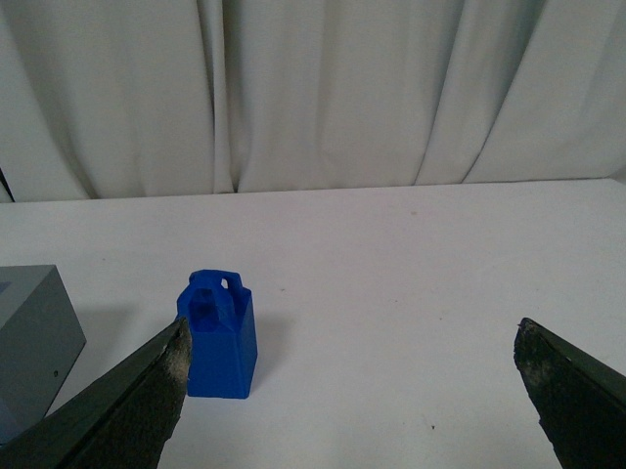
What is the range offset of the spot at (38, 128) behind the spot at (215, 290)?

10.0 inches

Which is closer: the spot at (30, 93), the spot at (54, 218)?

the spot at (30, 93)

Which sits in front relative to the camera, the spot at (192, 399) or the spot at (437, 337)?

the spot at (192, 399)

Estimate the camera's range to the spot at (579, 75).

21.4 inches

